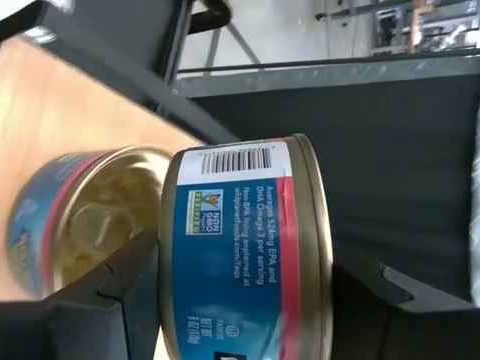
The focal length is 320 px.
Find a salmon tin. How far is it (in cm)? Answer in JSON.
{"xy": [246, 260], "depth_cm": 8.3}
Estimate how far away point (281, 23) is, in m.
2.719
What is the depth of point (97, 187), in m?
0.132
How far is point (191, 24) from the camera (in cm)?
47.1
